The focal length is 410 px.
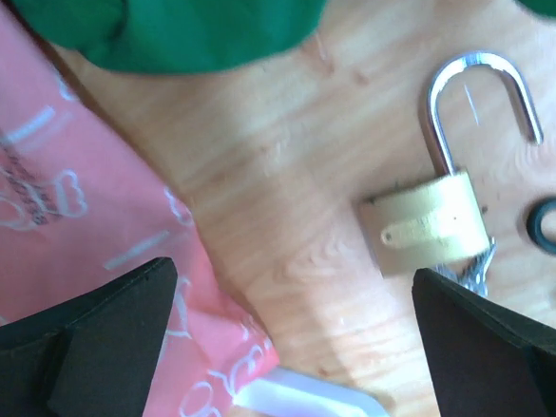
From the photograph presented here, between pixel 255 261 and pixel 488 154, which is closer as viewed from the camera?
pixel 488 154

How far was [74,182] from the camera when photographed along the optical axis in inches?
9.68

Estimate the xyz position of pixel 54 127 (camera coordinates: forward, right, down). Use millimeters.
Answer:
(252, -134, -49)

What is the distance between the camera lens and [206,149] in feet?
0.934

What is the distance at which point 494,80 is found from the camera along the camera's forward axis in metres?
0.225

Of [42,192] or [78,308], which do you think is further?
[42,192]

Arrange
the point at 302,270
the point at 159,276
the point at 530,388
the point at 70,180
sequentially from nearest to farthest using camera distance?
the point at 530,388 → the point at 159,276 → the point at 70,180 → the point at 302,270

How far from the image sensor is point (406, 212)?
241mm

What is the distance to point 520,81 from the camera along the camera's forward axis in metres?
0.220

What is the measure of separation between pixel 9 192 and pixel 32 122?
0.173ft

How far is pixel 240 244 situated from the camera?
29.5 centimetres

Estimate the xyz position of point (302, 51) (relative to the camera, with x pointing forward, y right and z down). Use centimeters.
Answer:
(25.1, 1.5, -9.5)

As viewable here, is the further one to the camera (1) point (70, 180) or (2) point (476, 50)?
(1) point (70, 180)

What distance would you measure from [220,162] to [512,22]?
0.192 metres

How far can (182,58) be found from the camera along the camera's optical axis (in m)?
0.249

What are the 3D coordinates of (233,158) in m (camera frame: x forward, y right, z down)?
(0.281, -0.030, -0.034)

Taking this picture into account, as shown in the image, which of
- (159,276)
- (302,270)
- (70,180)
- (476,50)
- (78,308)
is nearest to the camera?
(78,308)

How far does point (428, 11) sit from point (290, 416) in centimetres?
27.9

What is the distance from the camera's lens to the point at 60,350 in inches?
3.08

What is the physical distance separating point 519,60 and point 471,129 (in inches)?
1.69

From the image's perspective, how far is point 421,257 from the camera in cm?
24.3

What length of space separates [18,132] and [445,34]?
0.818 ft

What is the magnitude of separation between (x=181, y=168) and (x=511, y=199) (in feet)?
0.708
